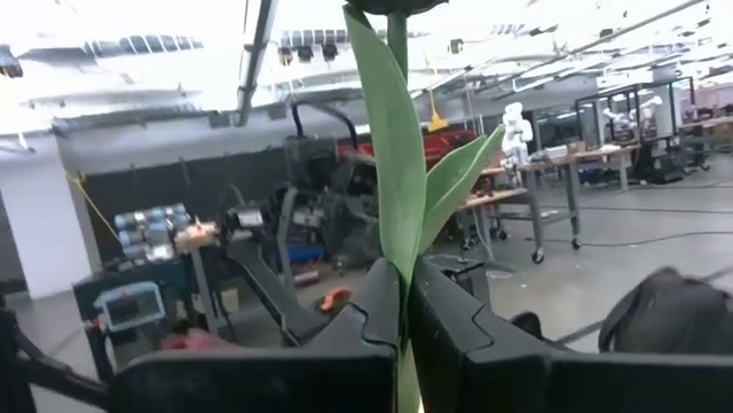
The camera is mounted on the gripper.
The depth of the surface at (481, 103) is 5.21 m.
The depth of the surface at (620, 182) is 5.53 m.
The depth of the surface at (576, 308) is 2.56 m.
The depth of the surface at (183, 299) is 2.44 m.
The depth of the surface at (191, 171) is 4.35 m.
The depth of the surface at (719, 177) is 4.96 m.
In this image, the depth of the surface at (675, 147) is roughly 5.03 m.
